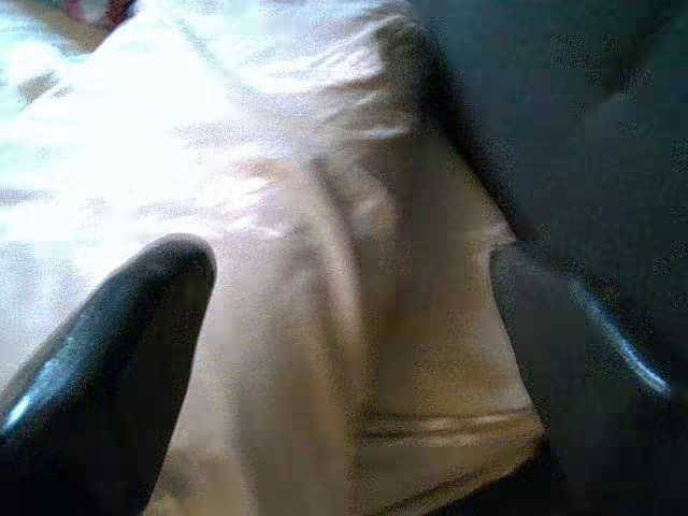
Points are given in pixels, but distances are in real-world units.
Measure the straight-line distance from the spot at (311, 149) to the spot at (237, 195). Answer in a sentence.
The distance from the spot at (311, 149) to the spot at (237, 195) is 77 millimeters.

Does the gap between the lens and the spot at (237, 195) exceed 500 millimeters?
nope

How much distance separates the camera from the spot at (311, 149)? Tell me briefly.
The depth of the spot at (311, 149) is 346 millimeters.

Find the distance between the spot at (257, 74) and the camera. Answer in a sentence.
The z-distance from the camera to the spot at (257, 74) is 442 millimeters.

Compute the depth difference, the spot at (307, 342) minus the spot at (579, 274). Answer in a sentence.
The distance from the camera to the spot at (307, 342) minus the distance to the spot at (579, 274) comes out to 167 millimeters.

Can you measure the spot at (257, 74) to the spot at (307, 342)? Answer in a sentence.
Measured point to point, the spot at (257, 74) and the spot at (307, 342) are 314 millimeters apart.

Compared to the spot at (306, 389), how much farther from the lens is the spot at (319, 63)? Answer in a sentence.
From the camera, the spot at (319, 63) is more distant than the spot at (306, 389) by 216 millimeters.

